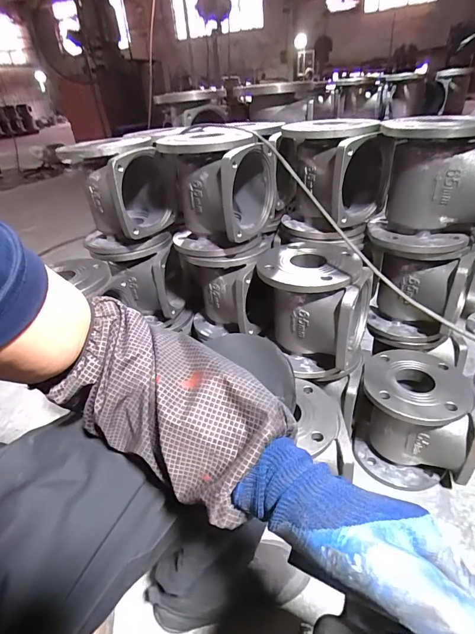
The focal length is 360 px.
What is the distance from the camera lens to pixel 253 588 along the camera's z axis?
21.31 inches

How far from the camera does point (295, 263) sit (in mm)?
642

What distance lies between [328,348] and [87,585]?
18.75 inches

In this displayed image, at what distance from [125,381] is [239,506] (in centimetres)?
12.2

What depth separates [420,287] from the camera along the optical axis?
2.249 feet

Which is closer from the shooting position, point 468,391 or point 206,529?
point 206,529

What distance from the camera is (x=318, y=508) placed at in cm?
21.1

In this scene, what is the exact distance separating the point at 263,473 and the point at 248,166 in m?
0.556

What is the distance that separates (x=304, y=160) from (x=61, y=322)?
1.799 ft

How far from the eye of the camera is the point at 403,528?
8.04 inches

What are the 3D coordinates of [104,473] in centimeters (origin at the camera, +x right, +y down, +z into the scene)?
(-11.5, 13.5, 31.4)

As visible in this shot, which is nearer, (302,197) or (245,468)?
(245,468)

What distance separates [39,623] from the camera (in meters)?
0.275

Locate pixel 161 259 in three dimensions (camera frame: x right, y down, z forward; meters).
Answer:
(-0.156, -0.118, 0.748)

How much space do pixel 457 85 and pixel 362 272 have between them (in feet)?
5.356

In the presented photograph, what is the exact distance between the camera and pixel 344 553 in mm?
193

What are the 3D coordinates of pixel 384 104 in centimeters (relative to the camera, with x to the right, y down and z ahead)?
(65.3, -94.6, 162.6)

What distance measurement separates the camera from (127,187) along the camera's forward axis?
80.7 centimetres

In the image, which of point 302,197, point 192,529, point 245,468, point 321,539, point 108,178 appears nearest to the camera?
point 321,539

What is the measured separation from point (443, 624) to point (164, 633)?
539mm

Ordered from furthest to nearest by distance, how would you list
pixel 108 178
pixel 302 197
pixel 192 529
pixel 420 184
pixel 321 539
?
pixel 302 197, pixel 108 178, pixel 420 184, pixel 192 529, pixel 321 539

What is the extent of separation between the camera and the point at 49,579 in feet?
0.940

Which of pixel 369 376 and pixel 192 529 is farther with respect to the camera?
pixel 369 376
